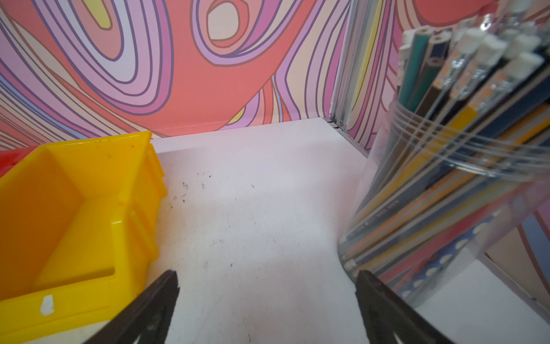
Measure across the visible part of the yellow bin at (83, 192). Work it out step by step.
True size ~ 18.4 cm
Edges: (83, 140), (83, 325)
Apparent size = 325 - 140 = 185 px
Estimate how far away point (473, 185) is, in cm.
9.3
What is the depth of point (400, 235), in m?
0.135
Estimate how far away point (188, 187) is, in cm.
28.5
